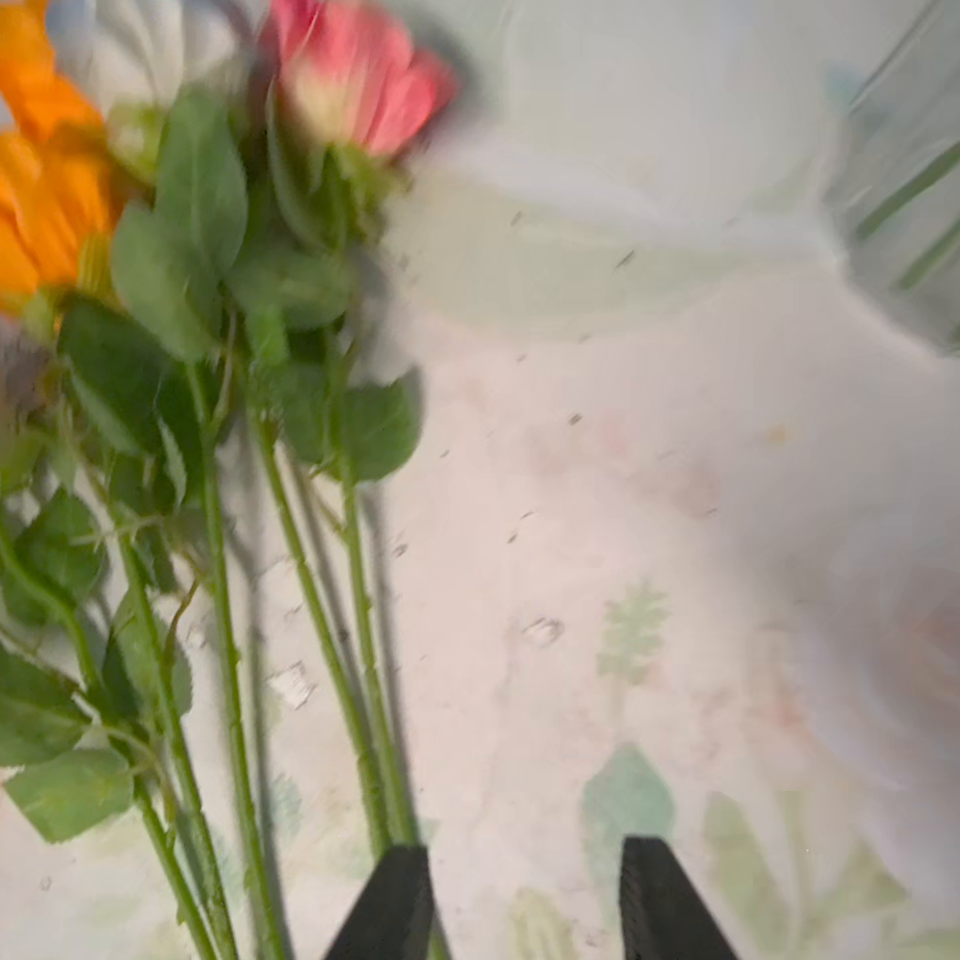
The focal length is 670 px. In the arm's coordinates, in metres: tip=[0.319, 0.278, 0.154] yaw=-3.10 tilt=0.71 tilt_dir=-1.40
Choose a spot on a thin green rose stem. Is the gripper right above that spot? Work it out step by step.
Thin green rose stem: at (263, 897)
Where the gripper would land: (558, 749)
Offset right in the image ~ -0.103 m
Offset up in the image ~ -0.047 m
Image right, in the arm's axes = (cos(yaw), sin(yaw)) = (cos(-3.10), sin(-3.10)) = (-0.999, -0.042)
Image up, in the arm's axes = (-sin(yaw), cos(yaw)) = (0.042, -0.999)
Move = offset right * image right + offset up * image up = -0.103 * (-0.999, -0.042) + (-0.047) * (0.042, -0.999) = (0.101, 0.051) m
Goal = tip + move = (0.319, 0.278) + (0.101, 0.051) = (0.420, 0.329) m
Distance to move = sqrt(0.101**2 + 0.051**2) = 0.113 m
Lined up (within 0.02 m)? 0.113 >= 0.02, so no
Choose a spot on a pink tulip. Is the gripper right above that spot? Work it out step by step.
Pink tulip: at (362, 89)
Where the gripper would land: (558, 749)
Offset right in the image ~ -0.062 m
Offset up in the image ~ 0.205 m
Image right, in the arm's axes = (cos(yaw), sin(yaw)) = (cos(-3.10), sin(-3.10)) = (-0.999, -0.042)
Image up, in the arm's axes = (-sin(yaw), cos(yaw)) = (0.042, -0.999)
Move = offset right * image right + offset up * image up = -0.062 * (-0.999, -0.042) + 0.205 * (0.042, -0.999) = (0.071, -0.202) m
Goal = tip + move = (0.319, 0.278) + (0.071, -0.202) = (0.390, 0.076) m
Distance to move = sqrt(0.071**2 + (-0.202)**2) = 0.214 m
Lined up (within 0.02 m)? 0.214 >= 0.02, so no
